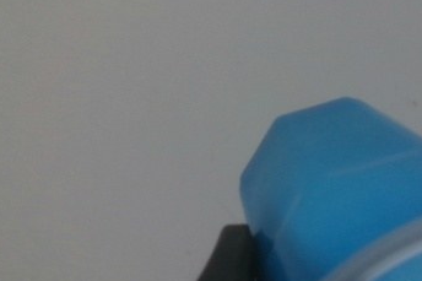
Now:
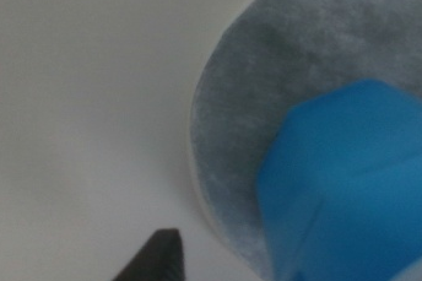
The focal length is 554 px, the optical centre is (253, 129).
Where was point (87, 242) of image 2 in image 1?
out of view
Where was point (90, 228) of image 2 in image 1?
out of view
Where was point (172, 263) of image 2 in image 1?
on the gripper
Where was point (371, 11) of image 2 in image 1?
out of view
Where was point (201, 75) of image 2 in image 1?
out of view
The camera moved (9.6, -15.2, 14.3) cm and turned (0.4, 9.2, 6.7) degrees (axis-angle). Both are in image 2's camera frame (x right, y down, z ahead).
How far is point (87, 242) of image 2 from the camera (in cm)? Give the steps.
Match in image 1: out of view, so can't triangulate
Estimated depth: about 13.9 cm
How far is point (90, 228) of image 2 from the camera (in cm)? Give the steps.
Match in image 1: out of view, so can't triangulate
Estimated depth: about 13.9 cm
